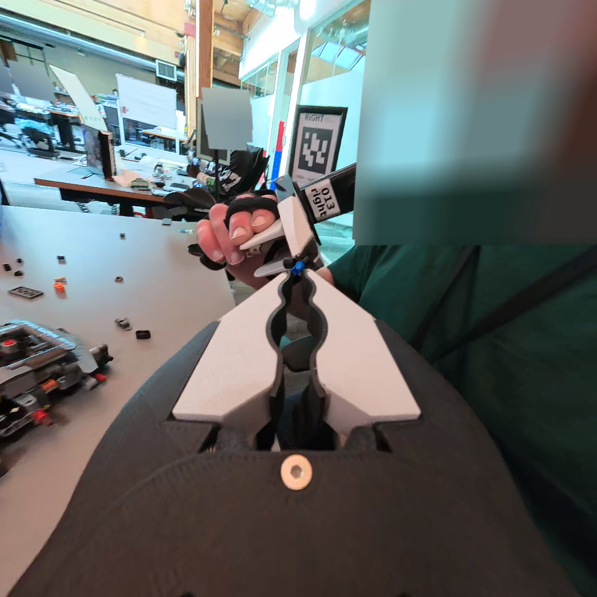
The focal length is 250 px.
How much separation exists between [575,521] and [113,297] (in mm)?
507

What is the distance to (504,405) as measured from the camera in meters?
0.198

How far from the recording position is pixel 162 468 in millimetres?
53

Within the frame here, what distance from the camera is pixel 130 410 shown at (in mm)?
64

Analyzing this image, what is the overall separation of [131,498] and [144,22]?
7696 mm

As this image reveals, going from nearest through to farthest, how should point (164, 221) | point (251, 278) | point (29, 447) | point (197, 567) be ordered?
point (197, 567) → point (29, 447) → point (251, 278) → point (164, 221)

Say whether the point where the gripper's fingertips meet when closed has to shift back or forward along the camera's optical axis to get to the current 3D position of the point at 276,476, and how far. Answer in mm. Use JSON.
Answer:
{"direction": "back", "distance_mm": 103}

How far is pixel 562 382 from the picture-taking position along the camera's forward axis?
0.568 feet

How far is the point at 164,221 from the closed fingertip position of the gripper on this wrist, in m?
0.635

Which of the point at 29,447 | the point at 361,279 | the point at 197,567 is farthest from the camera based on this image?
the point at 361,279

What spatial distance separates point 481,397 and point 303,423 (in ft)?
0.530

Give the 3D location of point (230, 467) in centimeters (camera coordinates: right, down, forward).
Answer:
(-1.3, 3.4, 5.0)

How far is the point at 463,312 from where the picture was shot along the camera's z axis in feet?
0.776

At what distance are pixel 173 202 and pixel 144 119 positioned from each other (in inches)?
211.86

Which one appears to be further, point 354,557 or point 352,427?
point 352,427

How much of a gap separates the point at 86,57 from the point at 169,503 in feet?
25.559

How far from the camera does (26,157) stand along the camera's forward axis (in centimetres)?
372.5

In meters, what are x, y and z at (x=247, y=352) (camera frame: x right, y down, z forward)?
(-0.017, 0.018, 0.081)

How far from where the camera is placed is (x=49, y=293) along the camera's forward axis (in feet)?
1.091

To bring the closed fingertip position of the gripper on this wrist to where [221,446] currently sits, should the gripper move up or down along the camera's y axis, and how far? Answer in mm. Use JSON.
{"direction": "down", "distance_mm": 49}

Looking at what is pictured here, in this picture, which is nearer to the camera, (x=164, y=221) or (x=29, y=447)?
(x=29, y=447)

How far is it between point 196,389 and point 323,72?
14.375ft

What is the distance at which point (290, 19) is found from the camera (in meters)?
3.716

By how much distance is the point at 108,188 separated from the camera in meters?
1.379

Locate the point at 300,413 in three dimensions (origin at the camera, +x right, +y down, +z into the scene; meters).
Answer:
(0.002, 0.121, 0.262)

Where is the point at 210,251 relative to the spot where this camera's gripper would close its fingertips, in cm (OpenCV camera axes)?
(-8.7, -3.0, 9.3)

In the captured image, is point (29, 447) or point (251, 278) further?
point (251, 278)
